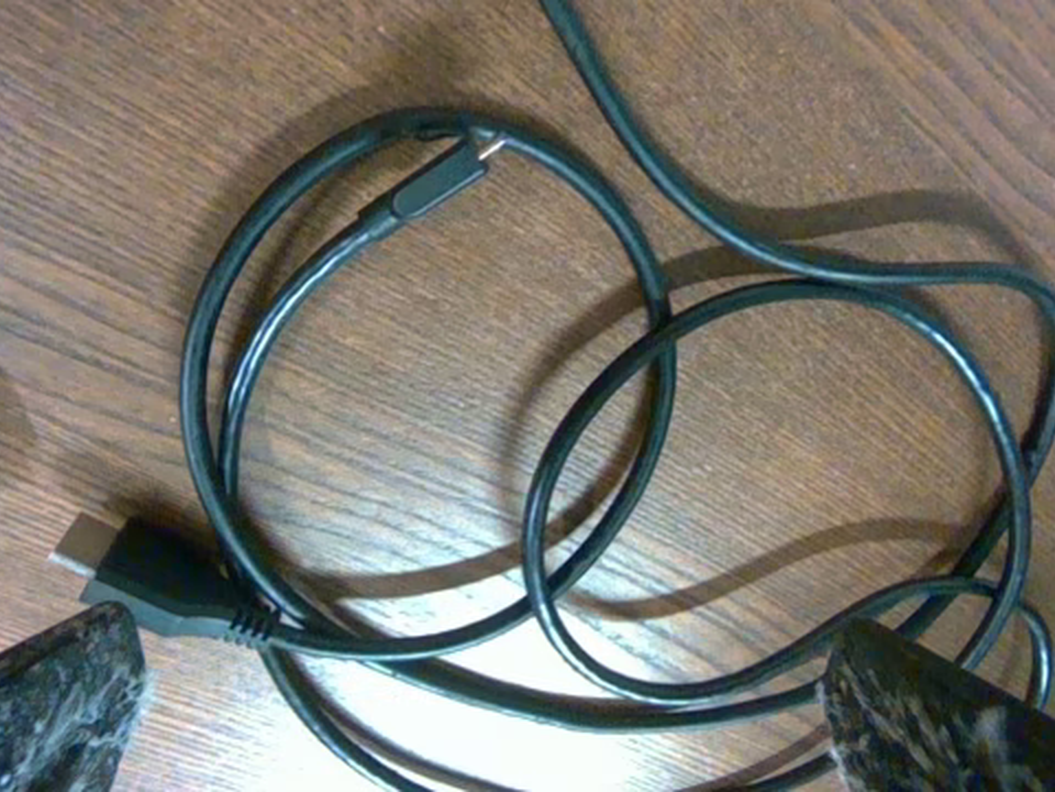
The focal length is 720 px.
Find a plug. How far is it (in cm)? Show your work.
Position in the image: (148, 570)
Edges: (63, 539), (270, 631)
Size in pixels = sqrt((270 - 63)**2 + (631 - 539)**2) = 227 px
Real size ~ 5.2 cm
Distance from the camera = focal length * real size / size in pixels = 720 * 5.2 / 227 = 16.5 cm
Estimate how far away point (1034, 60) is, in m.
0.183
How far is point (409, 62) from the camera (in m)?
0.150
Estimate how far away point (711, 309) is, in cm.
17.7
